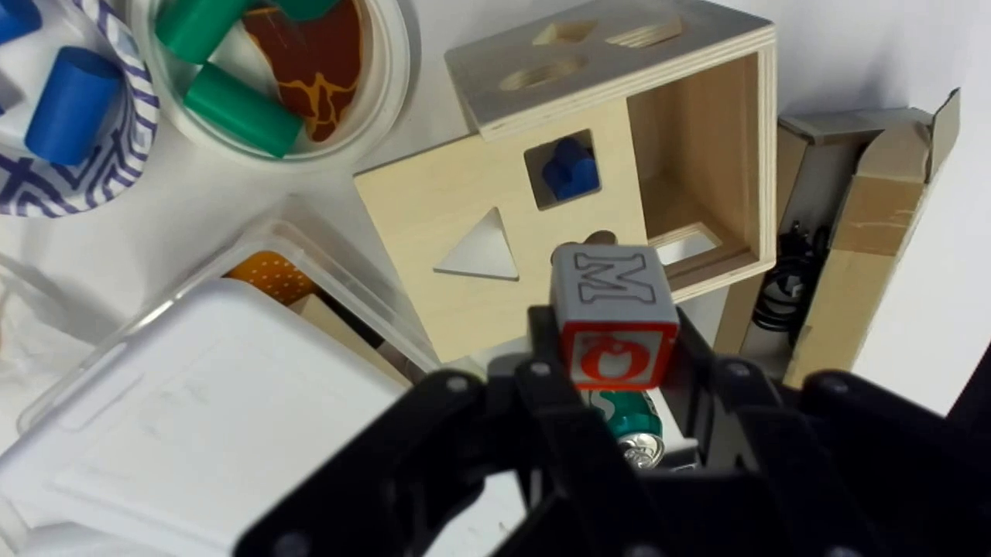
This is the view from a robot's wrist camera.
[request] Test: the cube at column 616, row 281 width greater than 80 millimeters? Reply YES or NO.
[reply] NO
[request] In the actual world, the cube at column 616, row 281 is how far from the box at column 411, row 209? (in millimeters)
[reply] Looks like 139 millimeters.
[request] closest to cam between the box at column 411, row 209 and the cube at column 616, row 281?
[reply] Going with the cube.
